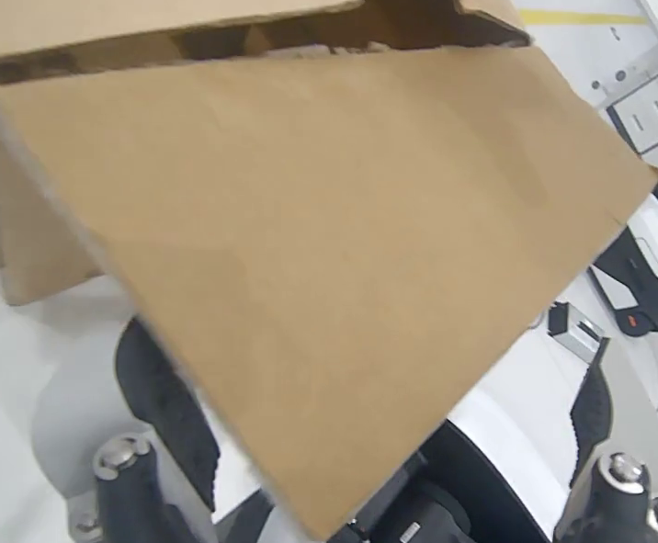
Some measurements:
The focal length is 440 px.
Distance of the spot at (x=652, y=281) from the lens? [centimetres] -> 160.3 centimetres
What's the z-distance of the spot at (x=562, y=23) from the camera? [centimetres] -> 271.3 centimetres
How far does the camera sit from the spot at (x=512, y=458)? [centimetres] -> 70.4 centimetres
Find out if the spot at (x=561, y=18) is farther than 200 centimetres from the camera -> Yes
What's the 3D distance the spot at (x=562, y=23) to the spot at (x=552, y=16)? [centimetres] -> 10.5 centimetres
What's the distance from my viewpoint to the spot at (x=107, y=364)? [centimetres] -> 9.1 centimetres
